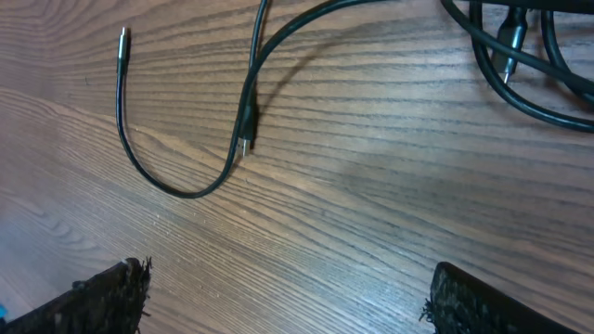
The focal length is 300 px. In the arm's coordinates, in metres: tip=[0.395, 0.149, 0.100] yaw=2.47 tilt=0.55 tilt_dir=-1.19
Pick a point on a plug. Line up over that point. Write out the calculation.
Plug: pixel (514, 26)
Where the gripper would land: (374, 196)
Gap right in the picture ≈ 0.062 m
Gap up in the picture ≈ 0.091 m
Picture right, in the arm's axes = (cos(yaw), sin(yaw)) = (cos(2.47), sin(2.47)) = (-0.783, 0.622)
Picture up, in the arm's axes = (-sin(yaw), cos(yaw)) = (-0.622, -0.783)
Move = gap right · picture right + gap up · picture up = 0.062 · (-0.783, 0.622) + 0.091 · (-0.622, -0.783) = (-0.105, -0.033) m
New position = tip + move = (0.395, 0.149) + (-0.105, -0.033) = (0.290, 0.116) m
Distance to move = √((-0.105)² + (-0.033)²) = 0.110 m
Lined up to begin with (within 0.02 m)? 0.110 ≥ 0.02, so no
